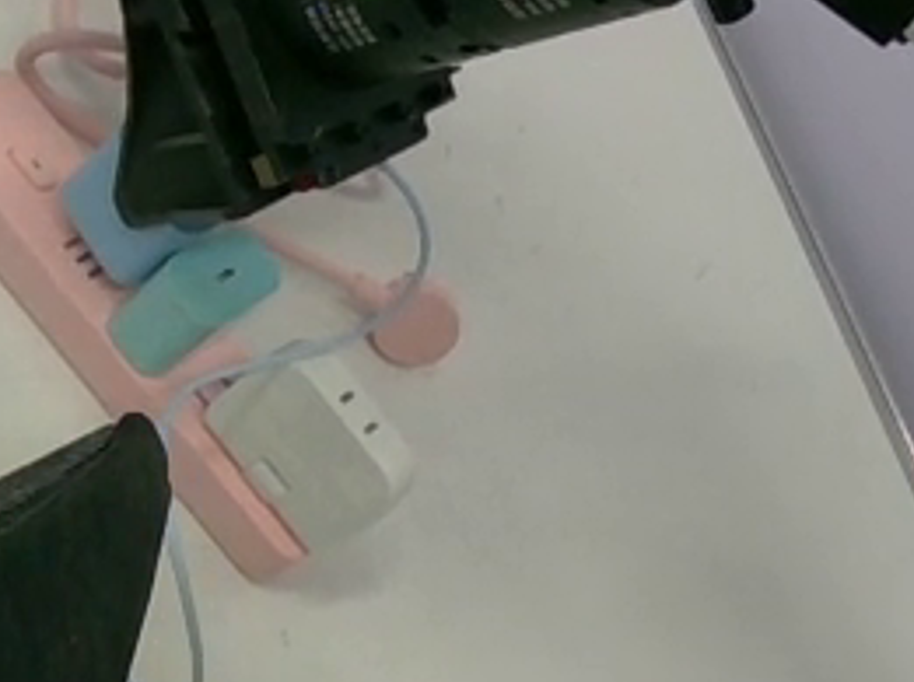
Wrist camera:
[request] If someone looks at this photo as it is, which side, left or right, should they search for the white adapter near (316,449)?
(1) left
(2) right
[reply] (1) left
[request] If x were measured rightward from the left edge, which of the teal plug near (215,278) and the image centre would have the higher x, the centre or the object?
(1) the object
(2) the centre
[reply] (2) the centre
